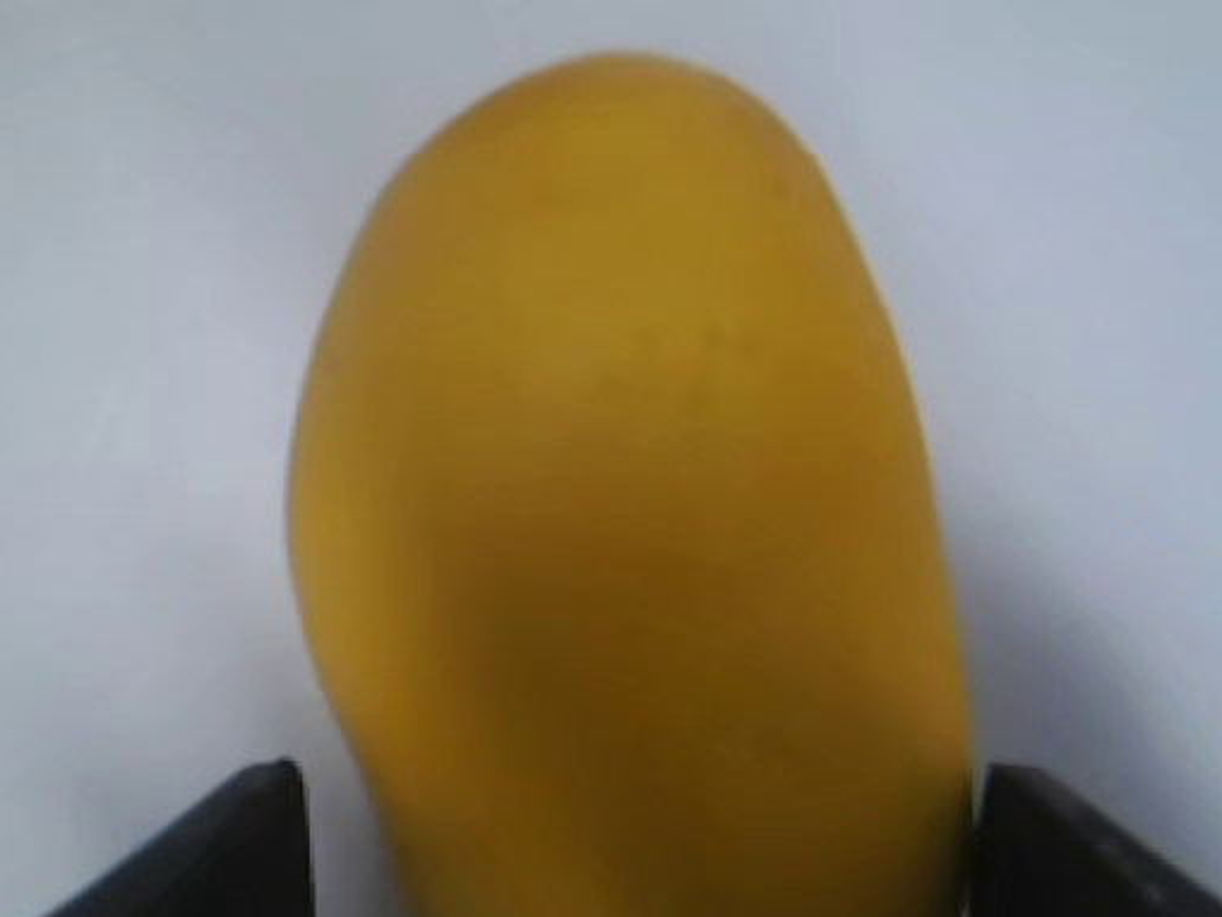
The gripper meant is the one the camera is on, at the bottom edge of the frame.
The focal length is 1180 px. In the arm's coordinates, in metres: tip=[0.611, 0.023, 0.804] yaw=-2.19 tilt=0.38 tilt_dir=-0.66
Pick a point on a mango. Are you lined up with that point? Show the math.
Mango: at (623, 586)
Spot straight below the gripper: (637, 882)
Error right in the picture ~ -0.002 m
Error up in the picture ~ 0.030 m
Picture right, in the arm's axes = (cos(yaw), sin(yaw)) = (cos(-2.19), sin(-2.19)) = (-0.580, -0.814)
Picture up, in the arm's axes = (-sin(yaw), cos(yaw)) = (0.814, -0.580)
Move = error right * picture right + error up * picture up = -0.002 * (-0.580, -0.814) + 0.030 * (0.814, -0.580) = (0.026, -0.016) m
Target = tip + move = (0.611, 0.023) + (0.026, -0.016) = (0.637, 0.007) m
Length of the move = sqrt(0.026**2 + (-0.016)**2) = 0.031 m
Lined up (within 0.02 m)? 0.031 >= 0.02, so no
